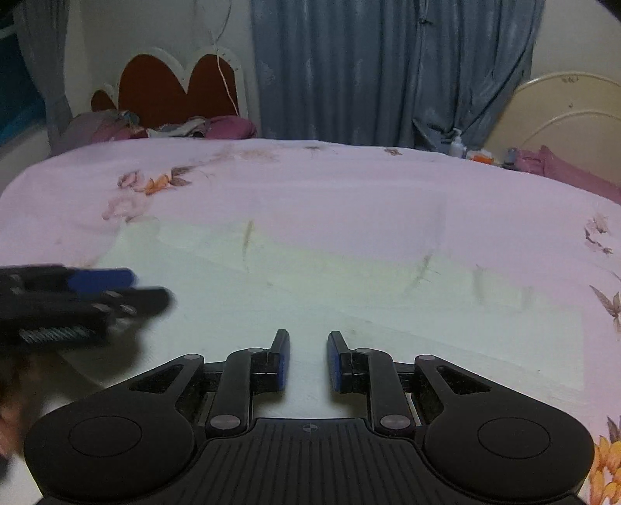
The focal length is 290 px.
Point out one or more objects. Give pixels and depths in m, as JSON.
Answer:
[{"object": "red headboard", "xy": [175, 89], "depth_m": 1.296}]

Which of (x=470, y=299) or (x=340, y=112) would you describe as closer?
(x=470, y=299)

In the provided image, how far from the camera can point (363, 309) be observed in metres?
0.183

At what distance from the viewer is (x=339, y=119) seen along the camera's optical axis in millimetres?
1260

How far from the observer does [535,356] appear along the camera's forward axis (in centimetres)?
14.4

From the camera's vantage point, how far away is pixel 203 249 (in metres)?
0.231

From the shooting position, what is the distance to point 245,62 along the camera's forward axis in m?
1.162

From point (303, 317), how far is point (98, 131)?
1.783m

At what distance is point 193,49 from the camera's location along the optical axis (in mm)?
1141

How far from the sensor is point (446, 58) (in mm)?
918

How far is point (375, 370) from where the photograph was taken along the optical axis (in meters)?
0.085

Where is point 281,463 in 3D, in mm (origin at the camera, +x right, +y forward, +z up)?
(-6, 46, -37)

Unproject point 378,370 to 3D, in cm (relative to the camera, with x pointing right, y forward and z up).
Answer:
(2.1, 8.4, -3.1)

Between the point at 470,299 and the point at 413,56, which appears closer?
the point at 470,299

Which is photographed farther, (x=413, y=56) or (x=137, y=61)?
(x=137, y=61)

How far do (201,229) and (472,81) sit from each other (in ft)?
4.417

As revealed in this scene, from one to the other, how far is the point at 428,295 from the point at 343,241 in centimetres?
7.9

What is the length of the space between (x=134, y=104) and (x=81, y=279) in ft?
6.111
